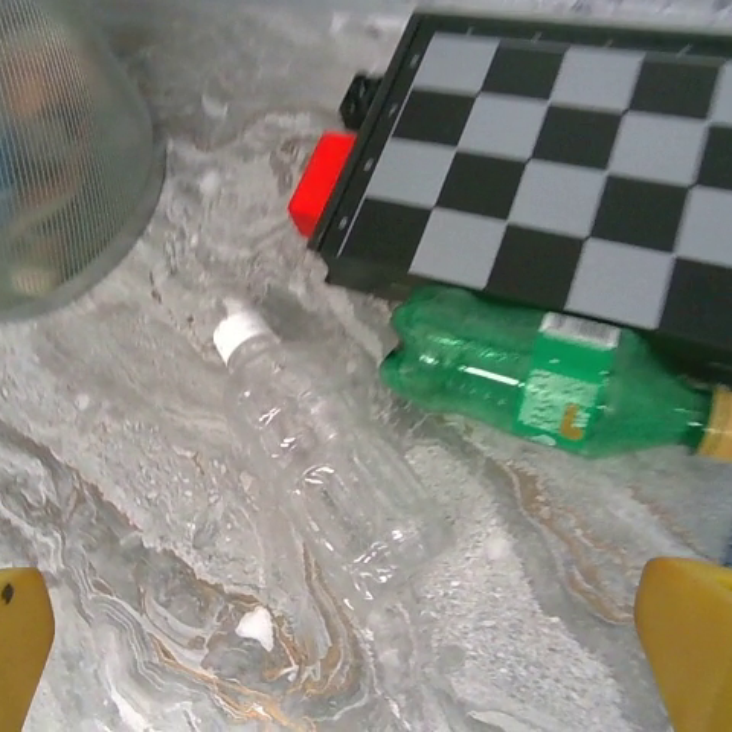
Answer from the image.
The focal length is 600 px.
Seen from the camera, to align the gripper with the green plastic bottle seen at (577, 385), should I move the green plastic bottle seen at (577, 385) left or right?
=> left
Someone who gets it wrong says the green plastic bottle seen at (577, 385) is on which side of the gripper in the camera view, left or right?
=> left
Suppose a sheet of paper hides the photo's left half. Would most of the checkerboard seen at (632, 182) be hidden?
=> no
